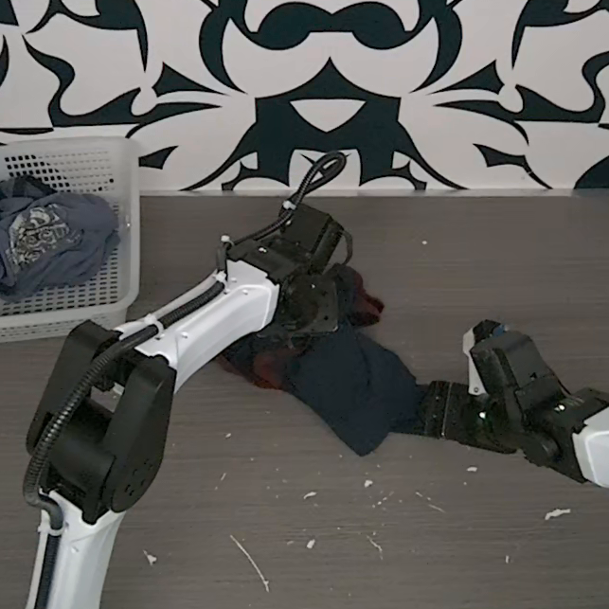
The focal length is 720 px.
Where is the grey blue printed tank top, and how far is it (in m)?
(23, 238), 1.071 m
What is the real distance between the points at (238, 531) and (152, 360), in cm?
40.2
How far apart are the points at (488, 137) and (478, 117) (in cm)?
4.5
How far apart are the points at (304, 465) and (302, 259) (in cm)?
30.5
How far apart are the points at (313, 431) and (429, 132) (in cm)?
53.9
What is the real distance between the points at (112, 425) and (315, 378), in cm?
44.6
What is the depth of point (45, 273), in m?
1.065
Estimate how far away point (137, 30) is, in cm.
104.3
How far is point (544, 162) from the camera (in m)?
1.240
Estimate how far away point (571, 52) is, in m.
1.071
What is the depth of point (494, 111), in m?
1.161
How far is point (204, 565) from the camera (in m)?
0.851
